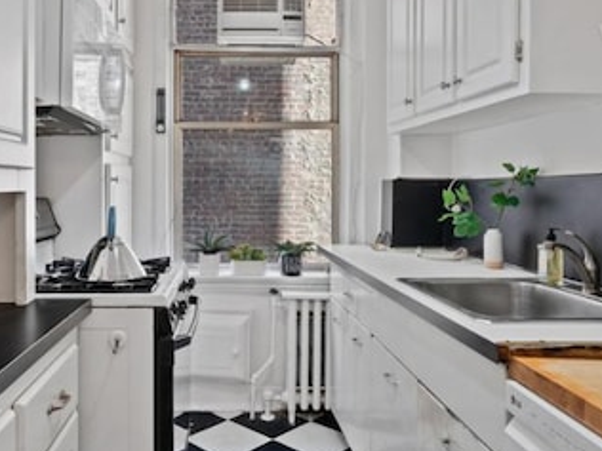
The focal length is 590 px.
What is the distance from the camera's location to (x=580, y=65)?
1747 mm

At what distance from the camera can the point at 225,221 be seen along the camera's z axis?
10.9ft

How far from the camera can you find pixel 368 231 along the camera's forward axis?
10.7 ft

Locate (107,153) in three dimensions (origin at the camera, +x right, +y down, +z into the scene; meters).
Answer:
(-0.82, -0.31, 2.40)

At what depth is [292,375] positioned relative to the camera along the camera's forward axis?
9.98 feet

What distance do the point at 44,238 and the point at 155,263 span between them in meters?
0.45

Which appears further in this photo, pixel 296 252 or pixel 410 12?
pixel 296 252

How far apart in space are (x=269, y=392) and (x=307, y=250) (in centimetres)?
77

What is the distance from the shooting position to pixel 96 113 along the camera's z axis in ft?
6.79

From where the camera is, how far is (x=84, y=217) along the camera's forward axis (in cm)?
239

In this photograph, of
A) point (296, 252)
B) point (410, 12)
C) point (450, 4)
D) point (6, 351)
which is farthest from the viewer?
point (296, 252)

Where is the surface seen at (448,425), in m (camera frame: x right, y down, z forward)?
(0.35, 0.49, 1.54)

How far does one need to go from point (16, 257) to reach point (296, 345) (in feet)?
5.75

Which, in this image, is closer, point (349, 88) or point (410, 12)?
point (410, 12)

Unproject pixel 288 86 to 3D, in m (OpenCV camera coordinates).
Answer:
(-0.08, -0.80, 3.33)

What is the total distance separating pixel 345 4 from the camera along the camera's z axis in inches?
128

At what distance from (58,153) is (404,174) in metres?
1.71

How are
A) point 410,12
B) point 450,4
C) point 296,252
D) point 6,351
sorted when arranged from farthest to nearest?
1. point 296,252
2. point 410,12
3. point 450,4
4. point 6,351

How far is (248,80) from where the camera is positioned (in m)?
3.29

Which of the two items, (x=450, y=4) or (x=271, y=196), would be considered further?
(x=271, y=196)

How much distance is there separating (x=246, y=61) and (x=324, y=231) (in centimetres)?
107

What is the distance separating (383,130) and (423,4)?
85cm

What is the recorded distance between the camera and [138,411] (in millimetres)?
1680
